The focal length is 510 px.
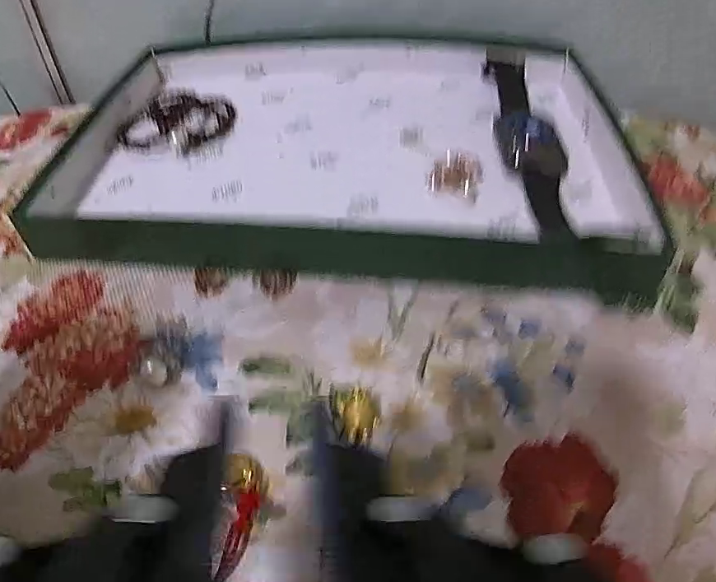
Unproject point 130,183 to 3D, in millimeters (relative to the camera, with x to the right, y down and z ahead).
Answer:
(-135, -65, 278)

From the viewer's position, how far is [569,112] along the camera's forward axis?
0.318 m

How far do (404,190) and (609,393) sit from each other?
0.475 feet

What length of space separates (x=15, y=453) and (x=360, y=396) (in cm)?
14.6

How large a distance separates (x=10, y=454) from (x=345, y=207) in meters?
0.198

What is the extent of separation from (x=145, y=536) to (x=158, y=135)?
11.48 inches

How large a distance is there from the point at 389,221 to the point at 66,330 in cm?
16.6

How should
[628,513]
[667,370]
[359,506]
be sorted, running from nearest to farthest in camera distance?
[359,506] → [628,513] → [667,370]

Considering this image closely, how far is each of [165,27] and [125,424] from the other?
0.320 meters

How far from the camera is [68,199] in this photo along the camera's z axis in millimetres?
262

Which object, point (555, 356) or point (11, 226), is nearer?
point (555, 356)

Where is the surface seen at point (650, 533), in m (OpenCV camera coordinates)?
(0.112, 0.087, 0.149)

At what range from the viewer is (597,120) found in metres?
0.279

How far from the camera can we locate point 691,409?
18.0cm

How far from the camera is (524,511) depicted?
159mm

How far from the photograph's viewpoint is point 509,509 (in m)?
0.160

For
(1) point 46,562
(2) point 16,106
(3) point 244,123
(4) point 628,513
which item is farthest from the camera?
(2) point 16,106

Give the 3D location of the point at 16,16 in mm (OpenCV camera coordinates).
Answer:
(-292, -249, 325)

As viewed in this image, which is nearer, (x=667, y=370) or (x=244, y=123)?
(x=667, y=370)

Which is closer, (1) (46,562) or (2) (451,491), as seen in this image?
(1) (46,562)

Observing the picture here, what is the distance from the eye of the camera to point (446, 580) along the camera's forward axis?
6.5 cm

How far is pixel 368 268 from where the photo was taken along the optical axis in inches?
8.60

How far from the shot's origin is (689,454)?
0.547 feet
